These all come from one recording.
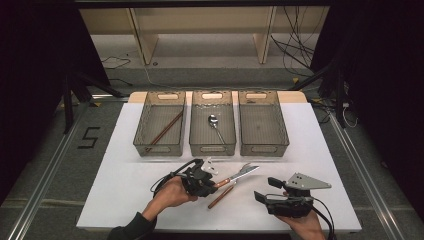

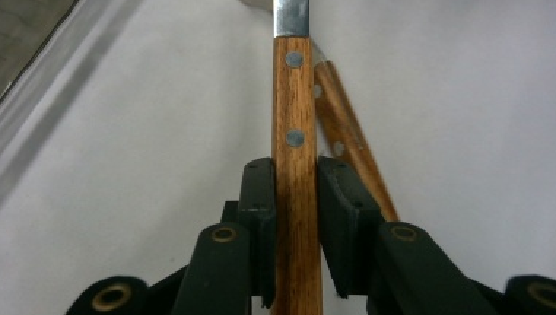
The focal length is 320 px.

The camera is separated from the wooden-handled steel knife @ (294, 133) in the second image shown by 8.8 centimetres.
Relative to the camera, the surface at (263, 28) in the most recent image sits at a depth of 15.2 centimetres.
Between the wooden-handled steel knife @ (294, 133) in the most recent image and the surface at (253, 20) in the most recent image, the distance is 9.0 centimetres.
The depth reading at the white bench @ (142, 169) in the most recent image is 13.0 centimetres.
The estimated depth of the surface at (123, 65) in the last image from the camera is 14.2 centimetres.
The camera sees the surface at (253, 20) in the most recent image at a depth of 15.3 centimetres.
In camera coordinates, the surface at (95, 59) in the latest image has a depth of 14.2 centimetres.
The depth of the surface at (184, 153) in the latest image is 13.3 centimetres.
